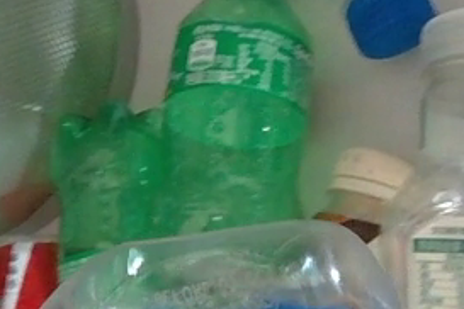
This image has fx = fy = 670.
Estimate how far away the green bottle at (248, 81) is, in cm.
27.0
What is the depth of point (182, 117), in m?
0.263
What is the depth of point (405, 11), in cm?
24.8
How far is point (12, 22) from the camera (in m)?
0.293
